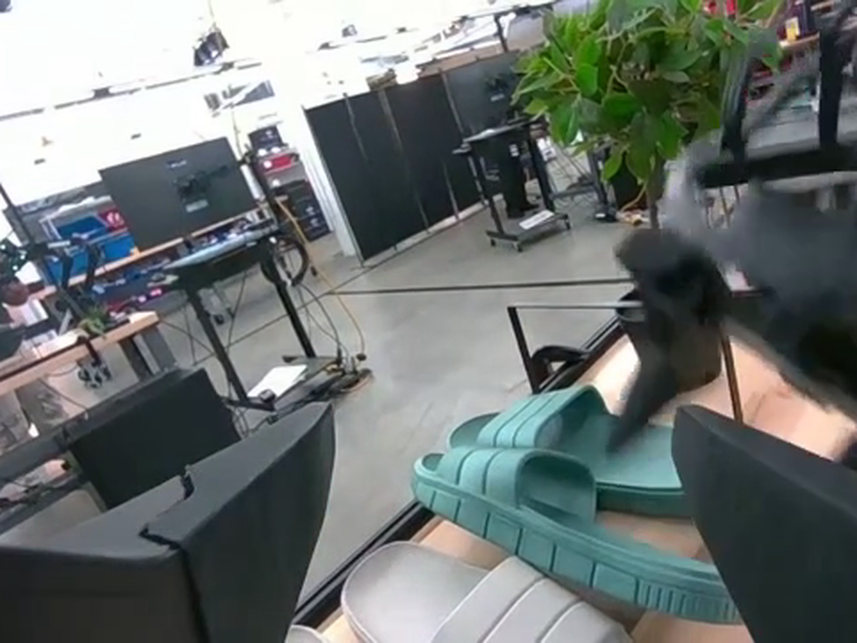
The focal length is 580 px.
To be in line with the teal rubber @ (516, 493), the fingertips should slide 3 centimeters right.
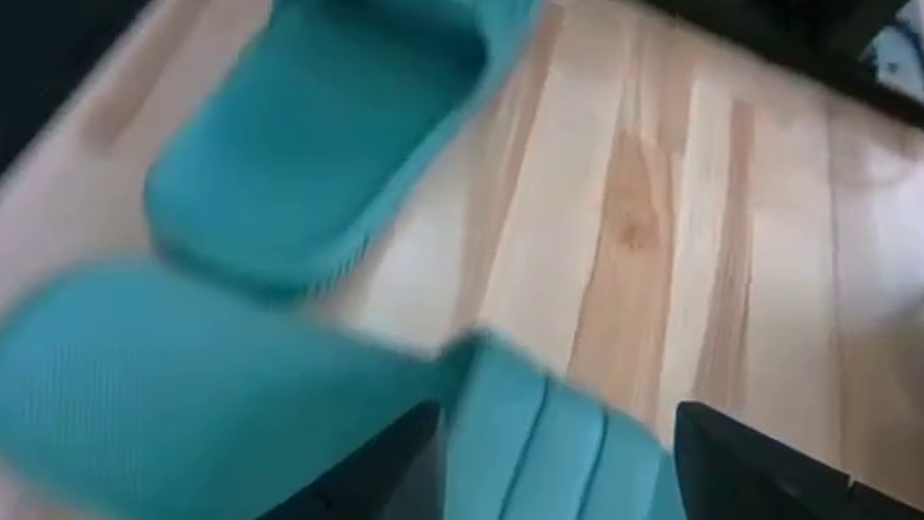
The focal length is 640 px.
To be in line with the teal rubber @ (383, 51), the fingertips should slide 7 centimeters left.
